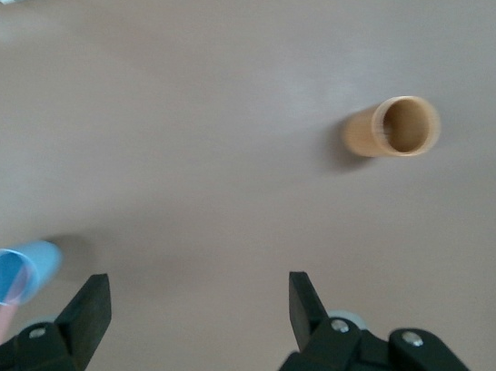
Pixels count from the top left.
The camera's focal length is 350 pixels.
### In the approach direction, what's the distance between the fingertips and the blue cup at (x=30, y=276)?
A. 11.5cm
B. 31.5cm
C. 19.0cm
B

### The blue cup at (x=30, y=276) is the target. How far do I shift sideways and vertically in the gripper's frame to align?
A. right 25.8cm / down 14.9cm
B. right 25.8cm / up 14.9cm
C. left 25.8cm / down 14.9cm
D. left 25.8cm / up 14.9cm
C

